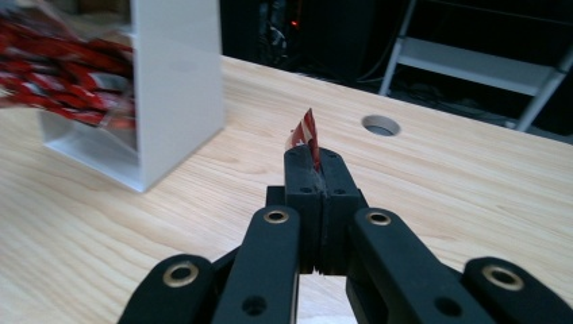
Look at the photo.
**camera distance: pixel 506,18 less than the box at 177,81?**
No.

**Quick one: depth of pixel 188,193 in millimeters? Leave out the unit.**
264

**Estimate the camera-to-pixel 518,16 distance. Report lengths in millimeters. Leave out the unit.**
1440

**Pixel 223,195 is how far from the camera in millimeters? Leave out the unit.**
266

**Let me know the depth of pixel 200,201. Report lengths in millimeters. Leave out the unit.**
258

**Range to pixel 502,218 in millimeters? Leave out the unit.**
269

